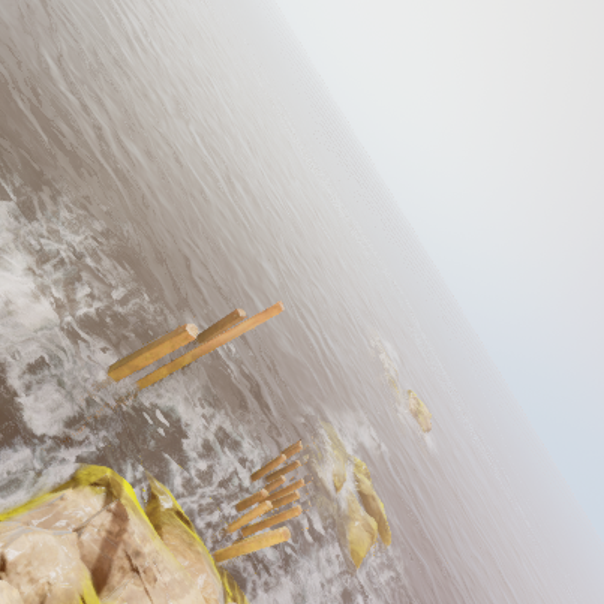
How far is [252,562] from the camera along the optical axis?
56.2 feet

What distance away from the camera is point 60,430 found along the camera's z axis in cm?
1353

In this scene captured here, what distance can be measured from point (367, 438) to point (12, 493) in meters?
26.2

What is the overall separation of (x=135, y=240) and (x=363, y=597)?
18.9 meters

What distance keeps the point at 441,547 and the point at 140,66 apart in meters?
40.9

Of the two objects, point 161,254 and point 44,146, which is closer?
point 44,146

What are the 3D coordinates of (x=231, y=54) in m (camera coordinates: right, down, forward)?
(-10.68, -38.82, 74.63)

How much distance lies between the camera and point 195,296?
2363 cm

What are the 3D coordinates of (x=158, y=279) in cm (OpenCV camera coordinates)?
(-608, -106, 2153)

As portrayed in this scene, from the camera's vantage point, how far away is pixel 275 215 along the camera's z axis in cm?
4501

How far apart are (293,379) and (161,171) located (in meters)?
14.0

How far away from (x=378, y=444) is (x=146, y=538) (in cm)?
2610

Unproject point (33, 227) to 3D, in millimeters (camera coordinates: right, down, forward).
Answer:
(-8659, -2532, 16699)

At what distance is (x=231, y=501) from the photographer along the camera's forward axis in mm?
17889

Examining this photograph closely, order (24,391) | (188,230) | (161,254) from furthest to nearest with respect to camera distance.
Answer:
(188,230) > (161,254) > (24,391)

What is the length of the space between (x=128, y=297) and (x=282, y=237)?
82.7 feet

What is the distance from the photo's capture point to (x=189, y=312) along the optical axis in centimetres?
2234

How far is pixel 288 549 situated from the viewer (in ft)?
63.3

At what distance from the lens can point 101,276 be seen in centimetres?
1832

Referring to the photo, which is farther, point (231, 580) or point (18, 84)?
point (18, 84)

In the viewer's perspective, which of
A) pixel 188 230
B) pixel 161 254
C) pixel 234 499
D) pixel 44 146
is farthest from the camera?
pixel 188 230

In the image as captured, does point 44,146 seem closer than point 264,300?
Yes

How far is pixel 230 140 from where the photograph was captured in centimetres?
4529
